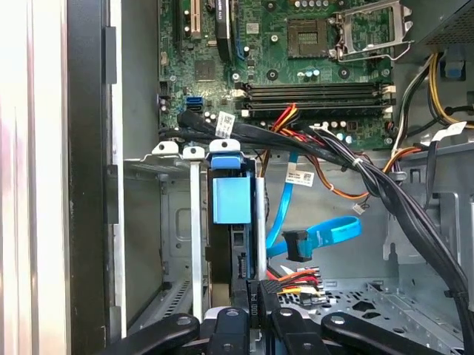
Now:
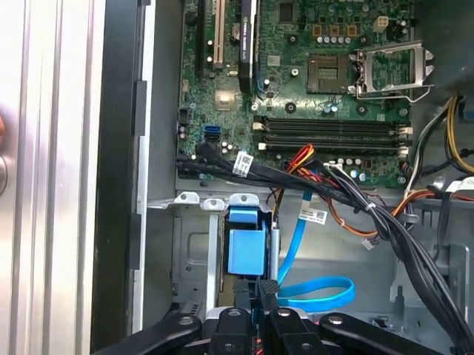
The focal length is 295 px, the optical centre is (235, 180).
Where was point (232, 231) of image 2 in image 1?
[215, 179]
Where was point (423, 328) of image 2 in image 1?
[417, 286]
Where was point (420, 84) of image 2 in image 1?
[400, 41]
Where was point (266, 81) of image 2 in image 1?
[246, 48]
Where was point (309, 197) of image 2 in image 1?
[295, 158]
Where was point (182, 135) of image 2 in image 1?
[163, 108]
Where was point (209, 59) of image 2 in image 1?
[186, 29]
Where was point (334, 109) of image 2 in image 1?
[316, 72]
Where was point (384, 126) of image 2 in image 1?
[367, 87]
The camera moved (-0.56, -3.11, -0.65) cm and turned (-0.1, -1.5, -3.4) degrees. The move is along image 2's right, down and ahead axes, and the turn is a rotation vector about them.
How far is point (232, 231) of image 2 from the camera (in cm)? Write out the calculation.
Same point in image 1: (215, 179)
Lens distortion: small
With the camera's turn undone = (215, 179) rotated by (0.1, 1.5, 3.4) degrees = (223, 178)
Disparity in y = 178 - 231 = -53 px
Pixels from centre = 178 - 180 = -2 px
Depth = (focal length * move down - pixels from centre * move ahead) / disparity = (295 * (-3.11) - (-2) * (-0.65)) / (-53) = (-917.45 - 1.3) / (-53) = -918.75 / (-53) = 17.3 cm
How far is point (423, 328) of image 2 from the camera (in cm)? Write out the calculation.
Same point in image 1: (417, 286)
Lens distortion: small
With the camera's turn undone = (417, 286) rotated by (0.1, 1.5, 3.4) degrees = (421, 298)
Disparity in y = 298 - 328 = -30 px
Pixels from centre = 298 - 180 = 118 px
Depth = (focal length * move down - pixels from centre * move ahead) / disparity = (295 * (-3.11) - 118 * (-0.65)) / (-30) = (-917.45 - (-76.7)) / (-30) = -840.75 / (-30) = 28.0 cm
